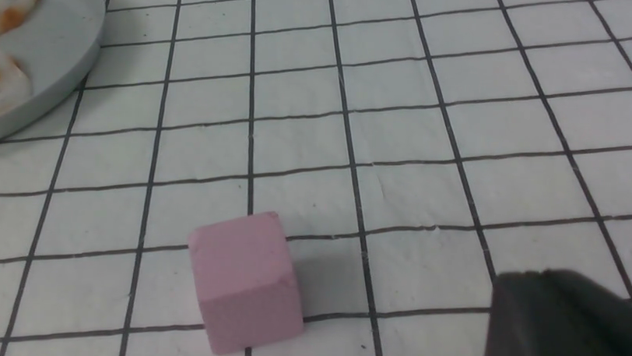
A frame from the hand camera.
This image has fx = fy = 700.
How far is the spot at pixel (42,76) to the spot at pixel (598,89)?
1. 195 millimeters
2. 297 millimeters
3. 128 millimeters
2. 297 millimeters
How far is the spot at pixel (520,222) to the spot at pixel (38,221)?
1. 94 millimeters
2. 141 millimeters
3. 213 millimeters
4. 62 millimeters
3. 213 millimeters
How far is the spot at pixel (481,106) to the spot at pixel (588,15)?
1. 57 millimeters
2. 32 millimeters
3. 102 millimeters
3. 102 millimeters
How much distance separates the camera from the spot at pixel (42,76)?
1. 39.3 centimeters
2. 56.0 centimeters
1. 39.3 centimeters
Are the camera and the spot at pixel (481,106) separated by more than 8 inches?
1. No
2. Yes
2. Yes
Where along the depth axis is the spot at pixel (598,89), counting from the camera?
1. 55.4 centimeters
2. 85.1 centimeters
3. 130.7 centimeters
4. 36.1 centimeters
4. 36.1 centimeters
